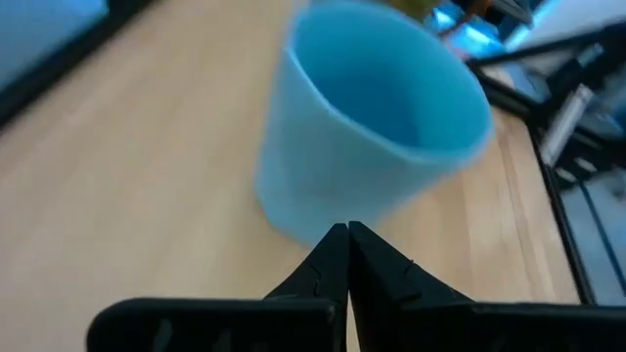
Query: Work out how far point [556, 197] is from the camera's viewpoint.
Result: 0.561m
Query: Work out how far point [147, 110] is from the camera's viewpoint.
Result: 0.353m
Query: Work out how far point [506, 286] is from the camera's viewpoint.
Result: 0.409m
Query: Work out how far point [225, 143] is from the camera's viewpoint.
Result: 0.367m
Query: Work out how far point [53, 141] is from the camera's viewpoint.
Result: 0.297m
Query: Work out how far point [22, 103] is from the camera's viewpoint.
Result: 0.298m
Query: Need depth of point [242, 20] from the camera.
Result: 0.503m
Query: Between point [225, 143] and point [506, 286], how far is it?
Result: 0.399m
